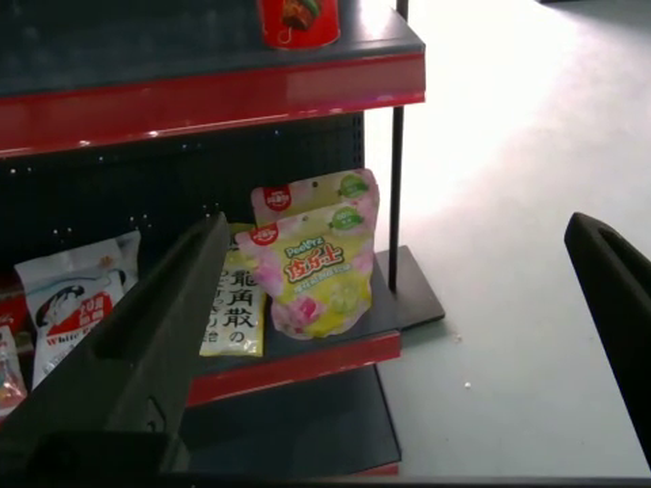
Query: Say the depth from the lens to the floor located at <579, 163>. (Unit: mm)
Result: 1688 mm
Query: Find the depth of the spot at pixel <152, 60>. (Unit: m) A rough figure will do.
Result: 0.36 m
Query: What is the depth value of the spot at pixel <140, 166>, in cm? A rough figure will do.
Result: 73 cm
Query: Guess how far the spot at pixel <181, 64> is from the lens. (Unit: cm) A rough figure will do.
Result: 35 cm
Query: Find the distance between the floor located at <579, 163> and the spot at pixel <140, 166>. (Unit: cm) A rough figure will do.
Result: 162 cm
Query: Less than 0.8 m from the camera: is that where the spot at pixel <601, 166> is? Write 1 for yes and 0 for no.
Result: 0
